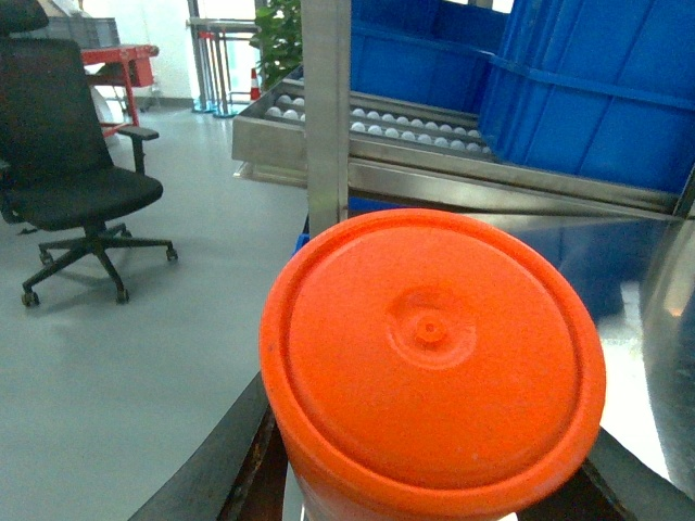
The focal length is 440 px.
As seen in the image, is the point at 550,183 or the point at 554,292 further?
the point at 550,183

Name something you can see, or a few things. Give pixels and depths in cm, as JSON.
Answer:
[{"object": "steel post", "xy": [325, 114], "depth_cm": 64.2}, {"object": "big orange cylinder", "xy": [429, 364], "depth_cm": 6.3}]

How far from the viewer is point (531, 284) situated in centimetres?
6.7

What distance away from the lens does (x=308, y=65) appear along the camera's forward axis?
22.50 inches

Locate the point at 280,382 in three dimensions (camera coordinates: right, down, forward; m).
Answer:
(-0.011, 0.016, 0.063)

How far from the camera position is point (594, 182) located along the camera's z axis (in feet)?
2.450

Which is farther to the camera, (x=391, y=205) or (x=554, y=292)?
(x=391, y=205)

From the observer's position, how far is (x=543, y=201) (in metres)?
0.732

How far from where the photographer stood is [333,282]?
2.61 inches

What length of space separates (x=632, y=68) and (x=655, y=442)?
0.616 meters

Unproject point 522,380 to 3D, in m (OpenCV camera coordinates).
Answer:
(0.024, 0.016, 0.063)

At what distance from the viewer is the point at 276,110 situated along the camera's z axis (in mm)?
915

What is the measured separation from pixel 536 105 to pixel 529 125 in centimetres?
3.3

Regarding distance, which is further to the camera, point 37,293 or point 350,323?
point 37,293

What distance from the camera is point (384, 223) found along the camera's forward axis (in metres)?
0.070

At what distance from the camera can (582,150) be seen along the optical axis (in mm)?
763

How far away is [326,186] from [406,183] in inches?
5.18

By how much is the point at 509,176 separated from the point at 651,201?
25.7 cm
